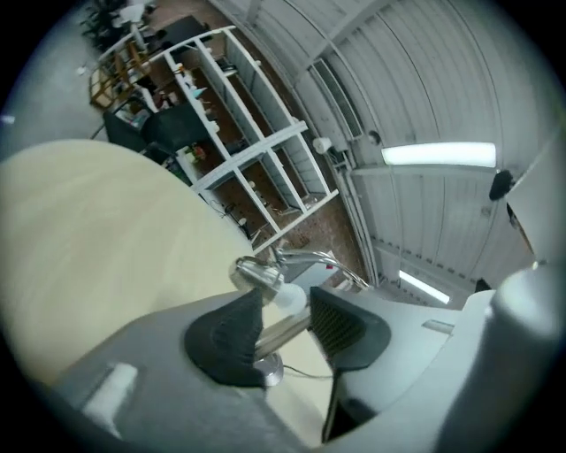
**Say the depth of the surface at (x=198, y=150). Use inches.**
47.7 inches, roughly.

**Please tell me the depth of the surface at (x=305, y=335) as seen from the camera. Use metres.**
Roughly 0.524 metres.

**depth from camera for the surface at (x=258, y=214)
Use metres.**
I'd estimate 1.997 metres.

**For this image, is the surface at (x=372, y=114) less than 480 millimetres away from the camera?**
No

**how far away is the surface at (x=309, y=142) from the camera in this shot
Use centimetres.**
Roughly 199.9 centimetres.

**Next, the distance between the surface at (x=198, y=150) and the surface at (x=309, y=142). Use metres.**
Straight line: 1.684 metres.

